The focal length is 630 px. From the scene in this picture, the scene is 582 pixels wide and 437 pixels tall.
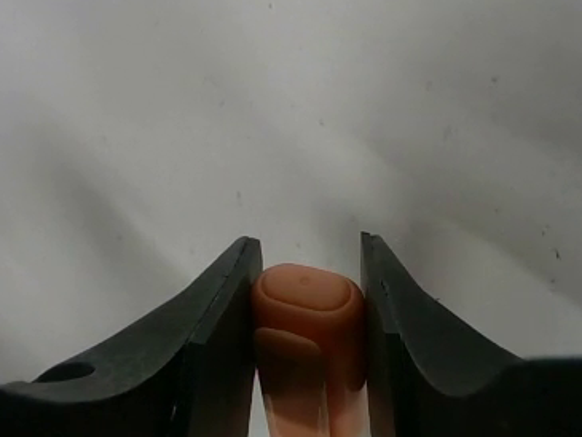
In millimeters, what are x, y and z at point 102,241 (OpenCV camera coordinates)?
(-88, 10, 305)

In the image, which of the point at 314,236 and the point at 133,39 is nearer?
the point at 314,236

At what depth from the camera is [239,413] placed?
0.113 meters

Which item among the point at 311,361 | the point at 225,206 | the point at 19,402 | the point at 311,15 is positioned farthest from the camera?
the point at 225,206

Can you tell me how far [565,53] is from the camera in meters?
0.130

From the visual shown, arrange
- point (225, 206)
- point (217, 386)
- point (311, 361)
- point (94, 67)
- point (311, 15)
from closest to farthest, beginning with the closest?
1. point (217, 386)
2. point (311, 361)
3. point (311, 15)
4. point (225, 206)
5. point (94, 67)

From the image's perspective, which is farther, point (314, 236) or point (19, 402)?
point (314, 236)

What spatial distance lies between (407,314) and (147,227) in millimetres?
195

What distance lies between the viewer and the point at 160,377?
74 mm

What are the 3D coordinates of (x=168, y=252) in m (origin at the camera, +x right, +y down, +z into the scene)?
(-0.050, 0.014, 0.265)

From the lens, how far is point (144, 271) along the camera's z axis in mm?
283

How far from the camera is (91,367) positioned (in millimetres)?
78

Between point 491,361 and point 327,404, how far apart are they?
0.058 m

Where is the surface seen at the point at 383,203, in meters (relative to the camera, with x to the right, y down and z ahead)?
(0.026, -0.004, 0.177)

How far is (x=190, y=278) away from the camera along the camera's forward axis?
10.18 inches

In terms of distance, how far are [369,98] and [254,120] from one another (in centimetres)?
4.9

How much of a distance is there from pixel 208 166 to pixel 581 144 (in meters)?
0.136

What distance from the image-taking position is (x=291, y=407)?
131 millimetres

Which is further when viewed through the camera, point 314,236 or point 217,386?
point 314,236

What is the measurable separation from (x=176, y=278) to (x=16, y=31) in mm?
156

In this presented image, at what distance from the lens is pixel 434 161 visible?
162mm

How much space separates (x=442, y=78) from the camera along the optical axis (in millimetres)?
153

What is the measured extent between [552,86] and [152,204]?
17.6 cm
